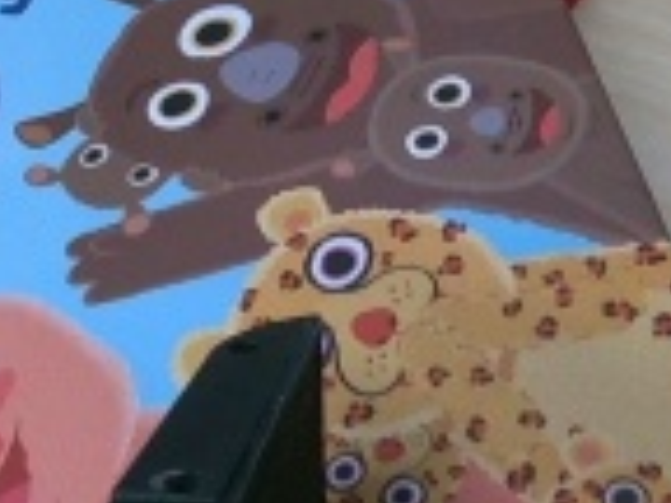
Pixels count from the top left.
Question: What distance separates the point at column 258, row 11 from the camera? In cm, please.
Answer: It's 16.4 cm away.

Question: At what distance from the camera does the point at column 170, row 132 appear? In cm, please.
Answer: Estimated at 15.1 cm.

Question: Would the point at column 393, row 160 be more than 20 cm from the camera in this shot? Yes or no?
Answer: No

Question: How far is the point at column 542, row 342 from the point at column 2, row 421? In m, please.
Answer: They're about 0.065 m apart.

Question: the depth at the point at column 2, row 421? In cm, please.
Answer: That's 12.6 cm.

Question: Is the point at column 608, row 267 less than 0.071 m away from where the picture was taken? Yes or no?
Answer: No

